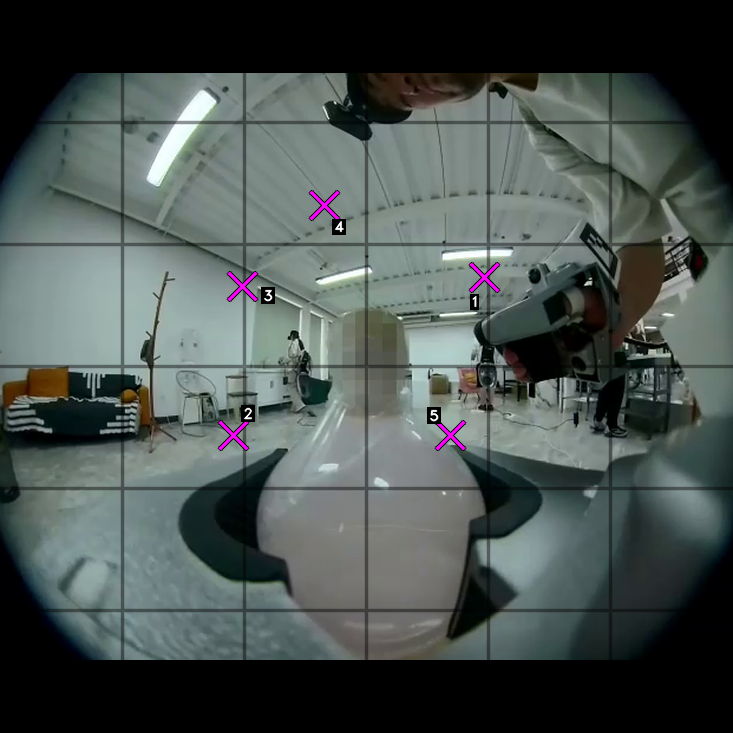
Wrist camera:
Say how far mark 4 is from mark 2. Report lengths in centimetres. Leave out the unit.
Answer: 315
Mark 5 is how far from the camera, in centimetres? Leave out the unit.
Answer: 196
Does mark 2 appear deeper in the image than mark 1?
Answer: no
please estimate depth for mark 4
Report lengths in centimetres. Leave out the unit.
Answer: 187
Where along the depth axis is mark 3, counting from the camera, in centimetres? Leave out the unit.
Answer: 283
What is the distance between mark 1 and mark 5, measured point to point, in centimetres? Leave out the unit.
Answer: 358
